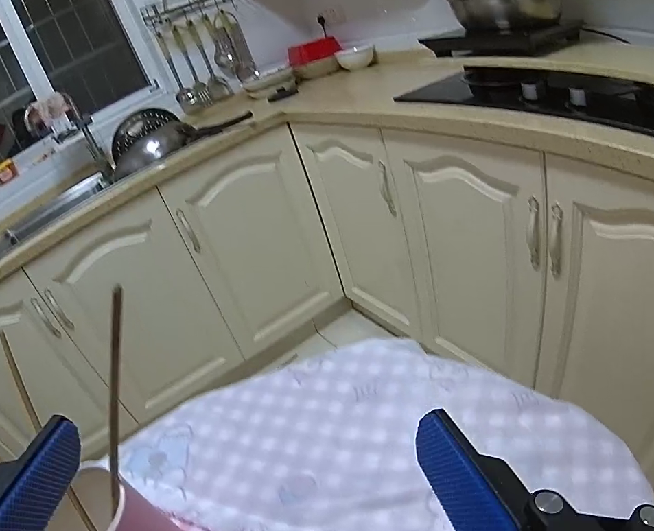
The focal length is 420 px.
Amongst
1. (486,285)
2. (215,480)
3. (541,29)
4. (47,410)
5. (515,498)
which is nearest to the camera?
(515,498)

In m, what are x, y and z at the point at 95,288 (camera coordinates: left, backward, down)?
(0.629, -1.038, 0.057)

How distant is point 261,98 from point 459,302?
3.488 feet

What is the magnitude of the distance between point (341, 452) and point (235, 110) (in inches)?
52.98

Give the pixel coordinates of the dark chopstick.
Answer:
[114,396]

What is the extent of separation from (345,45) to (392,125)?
1.013m

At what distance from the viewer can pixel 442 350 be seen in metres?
1.181

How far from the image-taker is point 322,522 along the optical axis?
0.274 m

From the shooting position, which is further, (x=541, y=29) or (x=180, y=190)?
(x=180, y=190)

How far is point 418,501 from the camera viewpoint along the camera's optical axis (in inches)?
10.70

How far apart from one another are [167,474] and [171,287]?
2.943 feet

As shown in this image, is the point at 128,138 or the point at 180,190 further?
the point at 128,138

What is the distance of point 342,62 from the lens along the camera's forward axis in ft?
5.046

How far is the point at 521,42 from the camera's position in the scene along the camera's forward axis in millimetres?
647

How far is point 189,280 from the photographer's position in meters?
1.203

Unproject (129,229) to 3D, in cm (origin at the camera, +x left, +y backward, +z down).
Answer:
(52.7, -105.4, -10.4)

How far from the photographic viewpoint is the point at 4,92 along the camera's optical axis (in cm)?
119.7

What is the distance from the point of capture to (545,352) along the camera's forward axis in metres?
0.808
